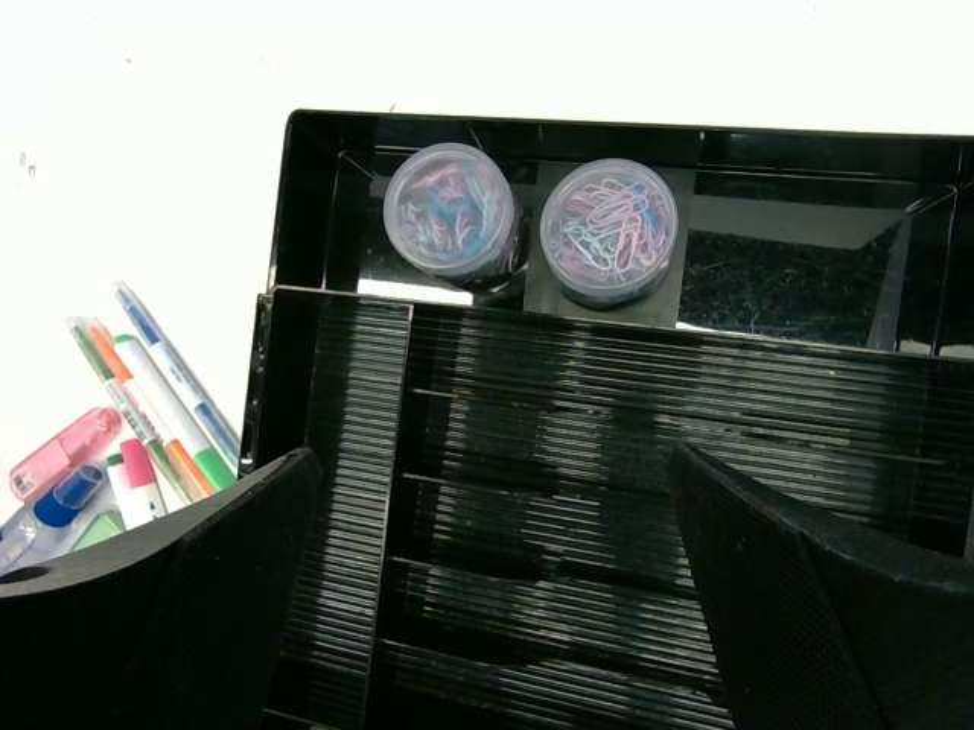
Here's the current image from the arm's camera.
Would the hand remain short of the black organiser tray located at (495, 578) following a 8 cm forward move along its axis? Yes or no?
no
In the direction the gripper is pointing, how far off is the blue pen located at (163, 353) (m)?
Approximately 0.16 m.
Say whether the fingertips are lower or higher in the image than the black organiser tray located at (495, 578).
In the image, the fingertips appear higher than the black organiser tray located at (495, 578).
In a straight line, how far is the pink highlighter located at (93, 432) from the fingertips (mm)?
337 mm, roughly.
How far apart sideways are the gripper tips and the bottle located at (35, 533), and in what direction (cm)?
Estimate: 28 cm left.
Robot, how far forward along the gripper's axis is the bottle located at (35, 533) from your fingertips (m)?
About 0.07 m, forward only.
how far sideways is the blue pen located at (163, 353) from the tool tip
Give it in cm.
Just about 21 cm left.
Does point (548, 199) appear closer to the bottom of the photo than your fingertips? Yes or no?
No.
